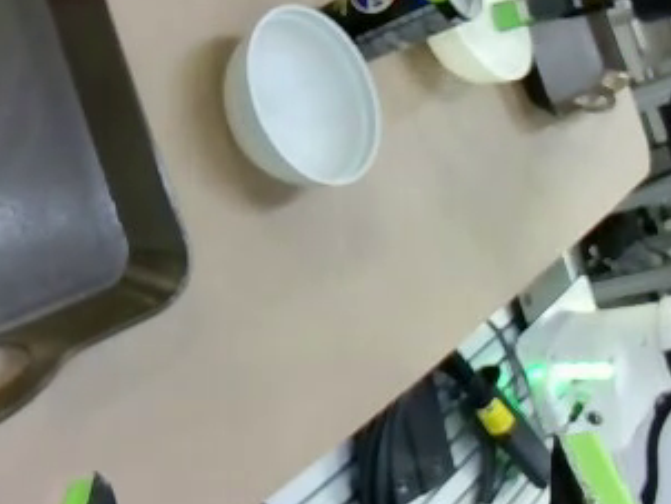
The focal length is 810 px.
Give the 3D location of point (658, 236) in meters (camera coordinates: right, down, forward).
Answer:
(1.152, -0.037, 2.723)

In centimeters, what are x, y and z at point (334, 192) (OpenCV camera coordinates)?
(-0.1, -4.1, 55.5)

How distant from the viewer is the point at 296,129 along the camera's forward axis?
515mm

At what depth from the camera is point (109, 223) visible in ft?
1.334

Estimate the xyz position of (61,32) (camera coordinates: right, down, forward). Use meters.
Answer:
(-0.144, -0.114, 0.394)

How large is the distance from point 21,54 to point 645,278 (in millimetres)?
2564

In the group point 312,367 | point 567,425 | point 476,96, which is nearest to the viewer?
point 312,367

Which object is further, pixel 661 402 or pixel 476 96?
pixel 661 402

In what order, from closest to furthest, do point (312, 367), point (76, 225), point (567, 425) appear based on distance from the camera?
point (76, 225)
point (312, 367)
point (567, 425)

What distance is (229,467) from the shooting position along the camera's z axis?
45.0 cm

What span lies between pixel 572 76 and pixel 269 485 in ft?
2.078

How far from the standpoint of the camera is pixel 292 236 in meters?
0.517

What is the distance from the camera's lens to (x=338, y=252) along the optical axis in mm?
551

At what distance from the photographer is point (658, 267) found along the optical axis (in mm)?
2632

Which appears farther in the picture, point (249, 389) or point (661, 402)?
point (661, 402)

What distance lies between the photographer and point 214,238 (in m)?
0.466

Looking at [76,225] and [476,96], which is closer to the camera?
[76,225]

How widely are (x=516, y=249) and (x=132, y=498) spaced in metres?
0.464

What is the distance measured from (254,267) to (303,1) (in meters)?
0.212

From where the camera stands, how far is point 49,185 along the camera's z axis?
1.253 ft

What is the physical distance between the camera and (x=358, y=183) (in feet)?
1.902

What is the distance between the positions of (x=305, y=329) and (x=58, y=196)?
0.628 feet

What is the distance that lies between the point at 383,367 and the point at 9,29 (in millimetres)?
336
